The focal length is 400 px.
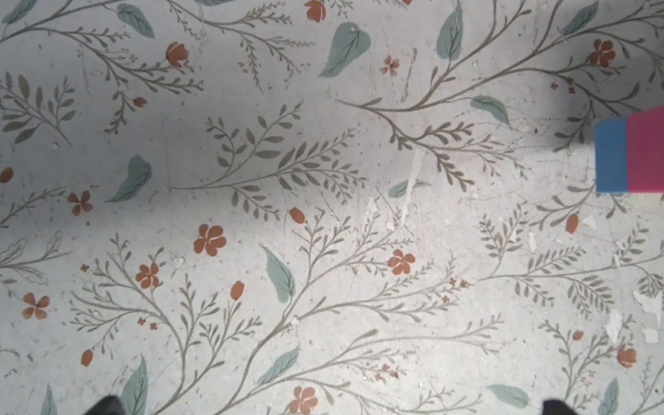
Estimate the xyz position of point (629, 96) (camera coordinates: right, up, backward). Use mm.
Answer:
(174, 61, -226)

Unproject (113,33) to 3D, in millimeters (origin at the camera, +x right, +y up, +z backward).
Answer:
(-114, 85, -210)

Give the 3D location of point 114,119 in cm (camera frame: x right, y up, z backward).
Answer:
(-11.4, 4.3, -21.1)

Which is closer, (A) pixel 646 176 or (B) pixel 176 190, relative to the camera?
(A) pixel 646 176

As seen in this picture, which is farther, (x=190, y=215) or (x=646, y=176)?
(x=190, y=215)

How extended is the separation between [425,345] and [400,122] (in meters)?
0.117

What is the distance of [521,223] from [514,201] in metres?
0.013

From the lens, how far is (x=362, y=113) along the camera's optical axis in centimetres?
21.8

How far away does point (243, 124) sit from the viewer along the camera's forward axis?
214 millimetres

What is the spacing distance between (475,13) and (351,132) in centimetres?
9.5

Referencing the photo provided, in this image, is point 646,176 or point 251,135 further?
point 251,135

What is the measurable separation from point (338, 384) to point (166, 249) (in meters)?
0.115

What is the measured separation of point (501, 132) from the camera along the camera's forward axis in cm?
22.2

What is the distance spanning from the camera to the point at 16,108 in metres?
0.208

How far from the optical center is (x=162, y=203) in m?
0.213

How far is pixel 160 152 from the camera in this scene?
21.2cm

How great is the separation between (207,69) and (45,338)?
6.11 inches

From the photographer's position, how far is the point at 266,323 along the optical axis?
218 mm

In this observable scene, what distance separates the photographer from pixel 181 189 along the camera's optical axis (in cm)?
21.4

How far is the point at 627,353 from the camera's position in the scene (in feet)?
0.753

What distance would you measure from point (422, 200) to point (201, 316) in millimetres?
133
